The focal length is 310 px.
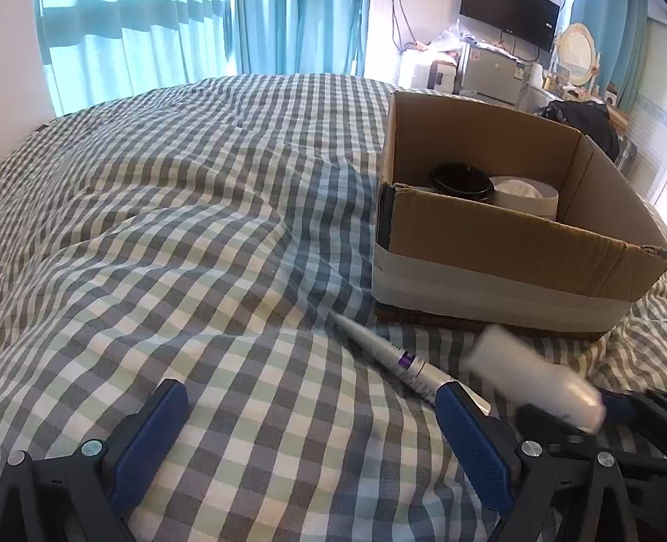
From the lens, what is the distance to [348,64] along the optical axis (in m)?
1.825

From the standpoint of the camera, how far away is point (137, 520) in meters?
0.056

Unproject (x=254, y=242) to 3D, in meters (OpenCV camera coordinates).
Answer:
(-0.053, -0.019, 0.203)

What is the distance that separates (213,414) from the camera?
100mm

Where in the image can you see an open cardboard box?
(514,234)

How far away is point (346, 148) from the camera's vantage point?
0.349 m

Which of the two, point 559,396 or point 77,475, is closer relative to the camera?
point 77,475

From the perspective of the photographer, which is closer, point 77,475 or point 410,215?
point 77,475

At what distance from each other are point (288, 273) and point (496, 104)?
6.371 ft

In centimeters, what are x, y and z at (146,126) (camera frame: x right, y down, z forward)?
(-21.4, -17.6, 28.6)

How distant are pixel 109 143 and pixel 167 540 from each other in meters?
0.353

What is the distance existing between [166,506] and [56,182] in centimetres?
37.3

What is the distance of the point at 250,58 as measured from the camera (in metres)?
1.735

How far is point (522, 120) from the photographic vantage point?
23.9cm

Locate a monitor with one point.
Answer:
(508, 7)

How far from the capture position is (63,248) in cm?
16.4

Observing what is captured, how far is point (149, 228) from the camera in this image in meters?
0.182

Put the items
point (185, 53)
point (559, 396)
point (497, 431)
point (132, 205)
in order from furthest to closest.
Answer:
1. point (185, 53)
2. point (132, 205)
3. point (559, 396)
4. point (497, 431)

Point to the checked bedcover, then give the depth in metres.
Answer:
(172, 254), 0.172 metres

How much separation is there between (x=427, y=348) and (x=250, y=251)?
0.438ft
